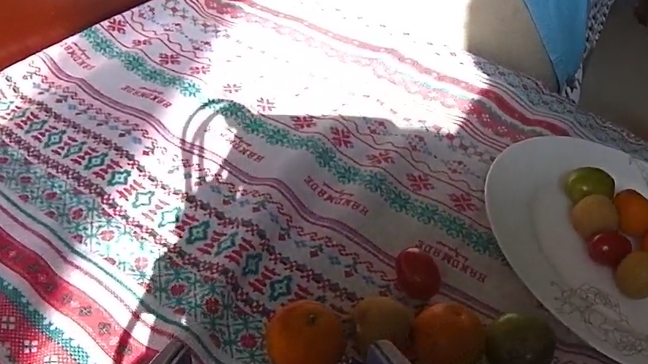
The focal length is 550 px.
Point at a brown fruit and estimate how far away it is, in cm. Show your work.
Pixel: (383, 321)
Edges: (353, 323), (411, 322)
Size in pixels = sqrt((411 - 353)^2 + (323 - 322)^2) = 58 px
Actual size ≈ 2.4 cm
Depth = focal length * actual size / size in pixels = 550 * 2.4 / 58 = 22.8 cm
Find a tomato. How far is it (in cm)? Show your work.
Pixel: (419, 273)
Edges: (395, 277), (441, 275)
Size in pixels = sqrt((441 - 395)^2 + (277 - 275)^2) = 46 px
Actual size ≈ 2.2 cm
Depth = focal length * actual size / size in pixels = 550 * 2.2 / 46 = 26.3 cm
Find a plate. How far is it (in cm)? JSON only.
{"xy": [537, 184], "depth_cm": 31.6}
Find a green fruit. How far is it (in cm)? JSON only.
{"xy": [519, 346], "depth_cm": 21.0}
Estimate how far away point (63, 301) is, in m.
0.220
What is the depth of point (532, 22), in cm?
39.3
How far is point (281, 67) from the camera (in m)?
0.382
